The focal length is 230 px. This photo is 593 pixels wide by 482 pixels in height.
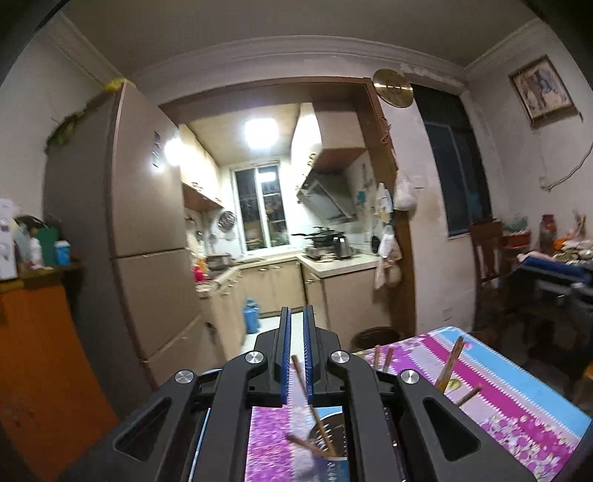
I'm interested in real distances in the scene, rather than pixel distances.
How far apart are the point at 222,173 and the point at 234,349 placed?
2602 millimetres

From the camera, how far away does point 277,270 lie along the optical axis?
2.985 m

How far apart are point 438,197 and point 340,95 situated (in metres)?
1.044

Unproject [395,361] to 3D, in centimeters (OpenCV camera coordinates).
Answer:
(25.1, 27.5, 49.0)

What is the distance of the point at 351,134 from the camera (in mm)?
1547

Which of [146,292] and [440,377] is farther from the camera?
[146,292]

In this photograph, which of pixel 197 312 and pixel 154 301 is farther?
pixel 197 312

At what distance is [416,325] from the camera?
138.1 centimetres

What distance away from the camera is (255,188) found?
11.286 ft

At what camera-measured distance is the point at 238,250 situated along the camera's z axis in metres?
3.338

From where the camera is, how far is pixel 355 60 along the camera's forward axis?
1229 mm

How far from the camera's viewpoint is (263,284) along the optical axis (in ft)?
9.797

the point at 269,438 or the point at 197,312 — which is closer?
the point at 269,438

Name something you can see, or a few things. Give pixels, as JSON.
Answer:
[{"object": "chopstick", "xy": [318, 419]}]

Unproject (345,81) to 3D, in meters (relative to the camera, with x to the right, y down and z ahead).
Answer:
(0.350, -1.191, 1.234)

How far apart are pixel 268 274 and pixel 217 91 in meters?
2.269

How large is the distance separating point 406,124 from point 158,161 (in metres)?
1.555

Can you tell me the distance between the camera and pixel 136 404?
1.916 feet
